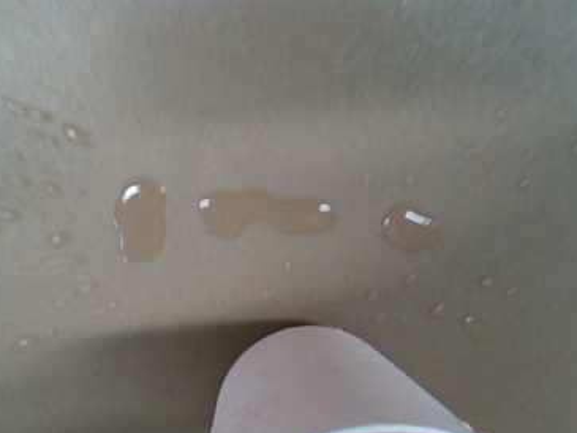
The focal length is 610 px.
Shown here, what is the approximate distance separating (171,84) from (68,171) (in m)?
0.039

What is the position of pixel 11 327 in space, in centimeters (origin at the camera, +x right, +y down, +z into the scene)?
(-8.8, 3.5, 18.7)

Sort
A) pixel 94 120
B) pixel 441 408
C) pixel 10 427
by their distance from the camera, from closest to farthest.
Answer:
pixel 441 408 < pixel 94 120 < pixel 10 427

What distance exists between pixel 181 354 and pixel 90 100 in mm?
84

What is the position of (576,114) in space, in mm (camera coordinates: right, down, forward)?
(86, -30, 193)

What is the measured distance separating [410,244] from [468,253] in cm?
2.0

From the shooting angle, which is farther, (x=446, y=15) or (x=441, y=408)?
(x=446, y=15)

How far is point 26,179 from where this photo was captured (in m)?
0.176

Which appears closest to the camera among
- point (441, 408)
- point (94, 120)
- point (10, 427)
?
point (441, 408)

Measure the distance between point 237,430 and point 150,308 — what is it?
0.209 ft

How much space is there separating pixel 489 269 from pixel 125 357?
122 millimetres

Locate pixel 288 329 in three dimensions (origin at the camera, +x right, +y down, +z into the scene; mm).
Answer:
(0, 37, 199)

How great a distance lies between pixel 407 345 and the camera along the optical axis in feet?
0.678

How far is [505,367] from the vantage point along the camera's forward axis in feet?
0.702

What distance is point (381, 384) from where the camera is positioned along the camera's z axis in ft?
0.475

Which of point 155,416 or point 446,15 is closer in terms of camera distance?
point 446,15

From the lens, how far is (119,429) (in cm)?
20.1

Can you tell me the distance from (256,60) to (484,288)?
0.103 metres

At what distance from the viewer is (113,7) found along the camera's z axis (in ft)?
0.551

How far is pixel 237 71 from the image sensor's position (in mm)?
177

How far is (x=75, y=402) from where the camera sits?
0.196m

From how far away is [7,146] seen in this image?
17.3 centimetres

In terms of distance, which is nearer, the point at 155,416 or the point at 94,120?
the point at 94,120
